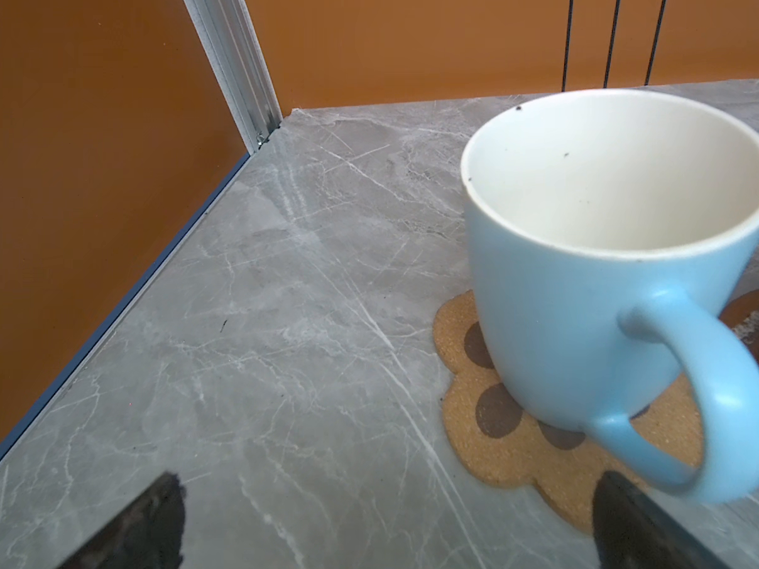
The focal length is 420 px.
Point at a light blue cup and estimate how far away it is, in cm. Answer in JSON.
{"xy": [624, 189], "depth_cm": 15.8}
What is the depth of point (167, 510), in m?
0.088
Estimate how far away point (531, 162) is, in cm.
16.1
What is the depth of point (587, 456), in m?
0.167
